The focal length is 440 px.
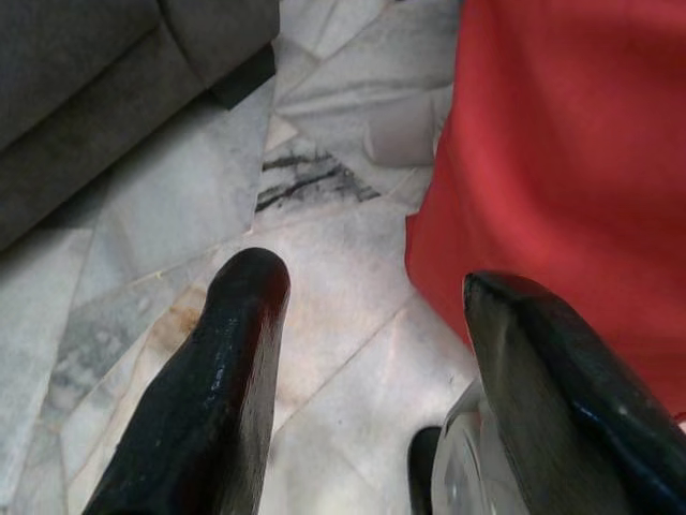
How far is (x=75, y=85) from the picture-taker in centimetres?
55.0

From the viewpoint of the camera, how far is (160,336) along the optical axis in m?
0.649

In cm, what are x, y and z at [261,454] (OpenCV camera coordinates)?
(-1.5, 3.4, 7.4)

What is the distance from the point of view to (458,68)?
327mm

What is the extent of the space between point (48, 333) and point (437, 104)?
2.277 feet

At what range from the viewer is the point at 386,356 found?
589 millimetres

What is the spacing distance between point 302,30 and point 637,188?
0.759 metres

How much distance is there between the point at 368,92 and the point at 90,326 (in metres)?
0.597

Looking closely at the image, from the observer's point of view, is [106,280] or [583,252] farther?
[106,280]

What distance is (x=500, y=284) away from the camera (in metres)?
0.089

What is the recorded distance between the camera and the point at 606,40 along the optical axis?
0.225 m

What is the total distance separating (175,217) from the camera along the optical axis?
72.7 cm

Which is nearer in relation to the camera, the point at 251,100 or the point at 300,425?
the point at 300,425

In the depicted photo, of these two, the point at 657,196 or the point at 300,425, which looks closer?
the point at 657,196

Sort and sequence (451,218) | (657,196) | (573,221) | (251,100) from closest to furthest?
(657,196) < (573,221) < (451,218) < (251,100)

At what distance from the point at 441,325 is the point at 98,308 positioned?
531mm

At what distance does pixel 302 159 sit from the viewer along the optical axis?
73.0 centimetres

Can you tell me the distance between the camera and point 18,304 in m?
0.713

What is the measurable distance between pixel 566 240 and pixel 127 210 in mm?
699

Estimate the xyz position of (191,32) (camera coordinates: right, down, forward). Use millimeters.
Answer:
(-224, -318, 619)

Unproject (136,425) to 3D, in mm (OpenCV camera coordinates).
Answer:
(-28, 23, 57)

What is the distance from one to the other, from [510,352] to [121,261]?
0.750 meters

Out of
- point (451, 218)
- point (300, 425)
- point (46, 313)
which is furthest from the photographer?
point (46, 313)
